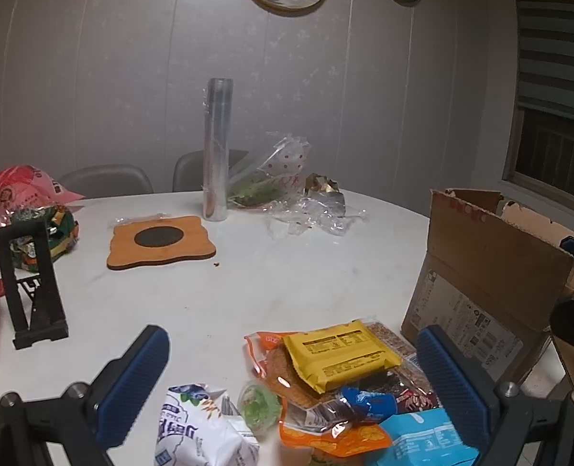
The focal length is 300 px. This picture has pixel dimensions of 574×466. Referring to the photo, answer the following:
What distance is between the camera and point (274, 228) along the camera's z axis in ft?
1.980

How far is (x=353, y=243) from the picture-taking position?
22.63 inches

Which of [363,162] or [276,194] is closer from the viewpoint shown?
[276,194]

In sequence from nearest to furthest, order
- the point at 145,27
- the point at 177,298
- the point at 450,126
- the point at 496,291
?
1. the point at 496,291
2. the point at 177,298
3. the point at 145,27
4. the point at 450,126

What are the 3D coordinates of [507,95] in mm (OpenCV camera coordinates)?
(1497, -957, 1410)

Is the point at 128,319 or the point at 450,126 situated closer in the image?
the point at 128,319

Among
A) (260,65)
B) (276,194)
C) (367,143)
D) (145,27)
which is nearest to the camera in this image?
(276,194)

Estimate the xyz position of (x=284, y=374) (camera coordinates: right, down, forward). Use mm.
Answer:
(-2, 121, 231)

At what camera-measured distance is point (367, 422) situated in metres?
0.180

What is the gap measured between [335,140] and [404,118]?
1.508ft

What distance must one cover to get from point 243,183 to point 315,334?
46.6 centimetres

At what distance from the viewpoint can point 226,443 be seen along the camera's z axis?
0.147m

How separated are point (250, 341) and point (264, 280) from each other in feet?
0.465

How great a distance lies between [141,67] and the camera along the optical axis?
0.917 m

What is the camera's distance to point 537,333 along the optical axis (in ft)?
0.537

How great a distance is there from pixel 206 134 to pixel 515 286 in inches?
22.24

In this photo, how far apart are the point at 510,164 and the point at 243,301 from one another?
6.827 ft

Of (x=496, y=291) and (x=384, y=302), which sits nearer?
(x=496, y=291)

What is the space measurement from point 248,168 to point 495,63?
2.023m

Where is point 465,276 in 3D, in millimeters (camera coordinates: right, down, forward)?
(164, 40, 232)

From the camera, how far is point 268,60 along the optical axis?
109.5 cm

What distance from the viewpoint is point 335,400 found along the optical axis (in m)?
0.188

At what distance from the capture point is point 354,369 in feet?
0.727
